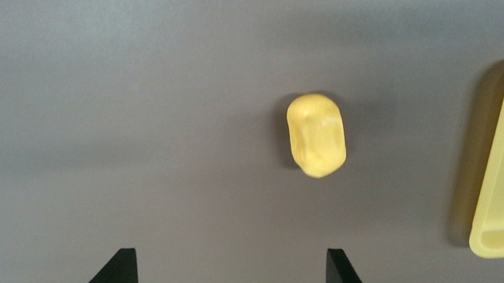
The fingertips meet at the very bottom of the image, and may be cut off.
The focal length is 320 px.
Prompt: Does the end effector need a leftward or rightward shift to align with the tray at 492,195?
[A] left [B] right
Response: B

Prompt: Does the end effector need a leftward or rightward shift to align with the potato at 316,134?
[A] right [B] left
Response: A

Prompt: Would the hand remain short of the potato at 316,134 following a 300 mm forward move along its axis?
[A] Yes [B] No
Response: B

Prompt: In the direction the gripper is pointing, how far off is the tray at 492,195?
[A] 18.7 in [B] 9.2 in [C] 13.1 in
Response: B

